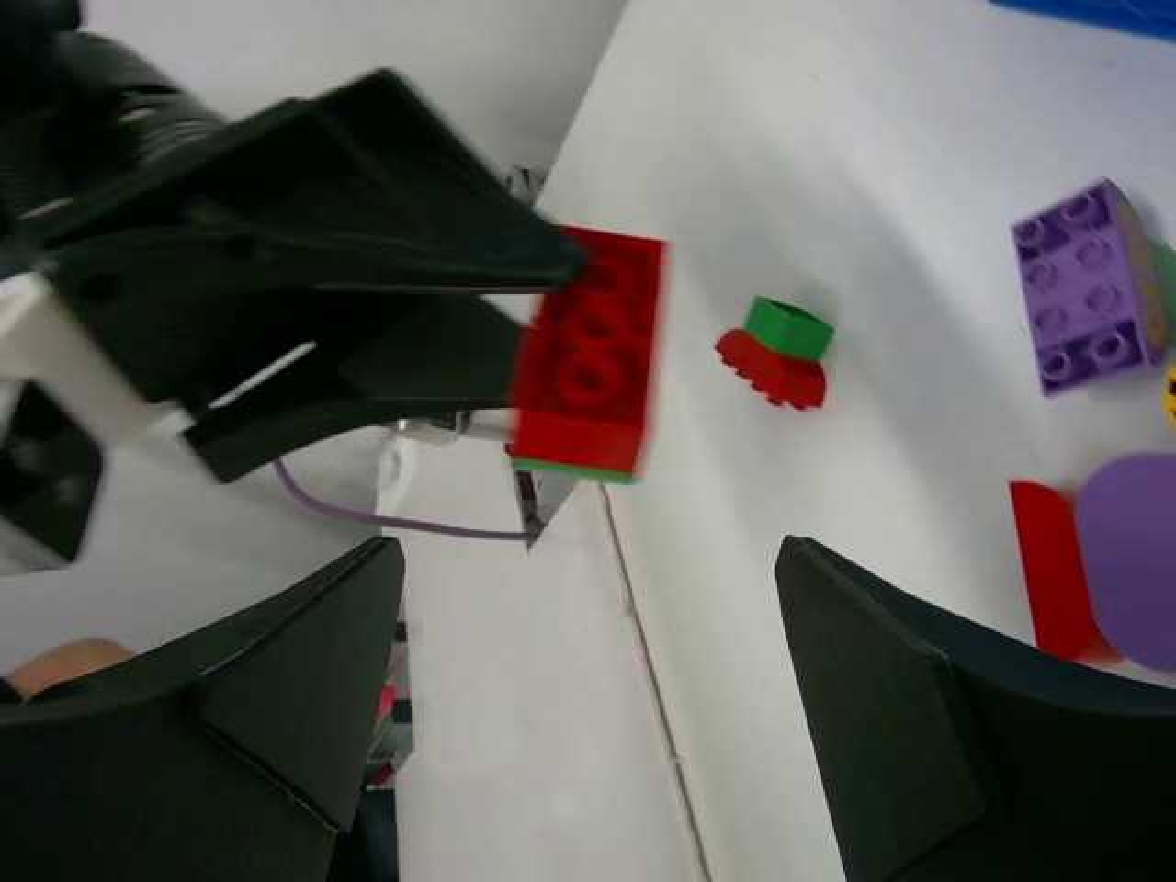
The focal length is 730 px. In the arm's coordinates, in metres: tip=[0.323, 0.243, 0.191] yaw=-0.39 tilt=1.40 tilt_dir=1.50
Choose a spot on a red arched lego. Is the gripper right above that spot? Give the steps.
Red arched lego: at (1068, 633)
Where the gripper would land: (1051, 606)
Error right in the picture: about 0.002 m
Error up in the picture: about -0.009 m
Picture right, in the arm's axes = (cos(yaw), sin(yaw)) = (cos(-0.39), sin(-0.39)) = (0.925, -0.380)
Picture up, in the arm's axes = (-sin(yaw), cos(yaw)) = (0.380, 0.925)
Move = error right * picture right + error up * picture up = 0.002 * (0.925, -0.380) + (-0.009) * (0.380, 0.925) = (-0.002, -0.009) m
Goal = tip + move = (0.323, 0.243) + (-0.002, -0.009) = (0.321, 0.234) m
Length of the move = sqrt((-0.002)^2 + (-0.009)^2) = 0.009 m
Lined up (within 0.02 m)? 0.009 < 0.02, so yes
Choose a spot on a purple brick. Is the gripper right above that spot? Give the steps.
Purple brick: at (1085, 252)
Where the gripper would land: (1051, 606)
Error right in the picture: about 0.041 m
Error up in the picture: about 0.105 m
Picture right, in the arm's axes = (cos(yaw), sin(yaw)) = (cos(-0.39), sin(-0.39)) = (0.925, -0.380)
Picture up, in the arm's axes = (-sin(yaw), cos(yaw)) = (0.380, 0.925)
Move = error right * picture right + error up * picture up = 0.041 * (0.925, -0.380) + 0.105 * (0.380, 0.925) = (0.078, 0.082) m
Goal = tip + move = (0.323, 0.243) + (0.078, 0.082) = (0.401, 0.325) m
Length of the move = sqrt(0.078^2 + 0.082^2) = 0.113 m
Lined up (within 0.02 m)? 0.113 >= 0.02, so no
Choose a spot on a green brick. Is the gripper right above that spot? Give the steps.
Green brick: at (785, 329)
Where the gripper would land: (1051, 606)
Error right in the picture: about -0.098 m
Error up in the picture: about 0.148 m
Picture right, in the arm's axes = (cos(yaw), sin(yaw)) = (cos(-0.39), sin(-0.39)) = (0.925, -0.380)
Picture up, in the arm's axes = (-sin(yaw), cos(yaw)) = (0.380, 0.925)
Move = error right * picture right + error up * picture up = -0.098 * (0.925, -0.380) + 0.148 * (0.380, 0.925) = (-0.034, 0.174) m
Goal = tip + move = (0.323, 0.243) + (-0.034, 0.174) = (0.289, 0.417) m
Length of the move = sqrt((-0.034)^2 + 0.174^2) = 0.177 m
Lined up (within 0.02 m)? 0.177 >= 0.02, so no
